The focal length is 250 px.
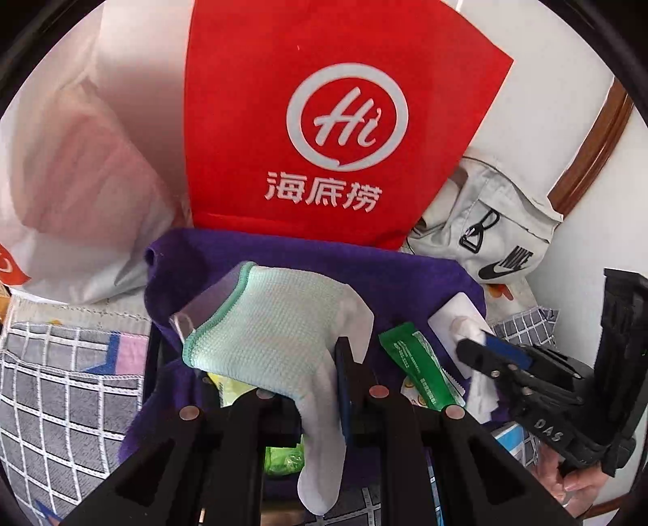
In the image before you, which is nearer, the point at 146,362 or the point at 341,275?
the point at 146,362

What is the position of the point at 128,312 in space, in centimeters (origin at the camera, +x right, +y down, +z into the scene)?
(-17.2, 2.9, 17.4)

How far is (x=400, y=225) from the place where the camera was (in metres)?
0.242

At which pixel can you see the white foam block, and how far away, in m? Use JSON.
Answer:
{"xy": [454, 312], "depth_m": 0.228}

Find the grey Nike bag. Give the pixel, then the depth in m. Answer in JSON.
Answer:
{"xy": [498, 239], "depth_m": 0.263}

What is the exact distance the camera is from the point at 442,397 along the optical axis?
19.8cm

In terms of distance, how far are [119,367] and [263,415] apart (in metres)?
0.167

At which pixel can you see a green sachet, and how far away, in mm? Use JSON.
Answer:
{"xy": [421, 372], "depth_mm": 209}

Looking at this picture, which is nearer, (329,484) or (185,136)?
(329,484)

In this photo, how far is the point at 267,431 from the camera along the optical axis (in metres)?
0.067

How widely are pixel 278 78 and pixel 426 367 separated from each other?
0.261m

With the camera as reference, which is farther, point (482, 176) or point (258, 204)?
point (482, 176)

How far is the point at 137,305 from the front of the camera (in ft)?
0.595

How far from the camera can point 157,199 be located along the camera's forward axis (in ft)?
0.565

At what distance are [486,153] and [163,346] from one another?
1.186 ft

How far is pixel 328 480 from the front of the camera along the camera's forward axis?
0.082 m

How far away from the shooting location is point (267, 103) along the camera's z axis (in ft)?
0.412

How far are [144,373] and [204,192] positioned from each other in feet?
0.479

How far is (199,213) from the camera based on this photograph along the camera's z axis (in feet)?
0.646

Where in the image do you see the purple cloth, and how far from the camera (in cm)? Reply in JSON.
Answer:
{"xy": [308, 259], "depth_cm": 23.8}

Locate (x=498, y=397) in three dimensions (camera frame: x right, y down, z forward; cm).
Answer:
(12.8, 8.4, 13.0)

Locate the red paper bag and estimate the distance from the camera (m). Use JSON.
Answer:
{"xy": [324, 134], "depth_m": 0.150}

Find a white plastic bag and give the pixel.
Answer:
(69, 170)
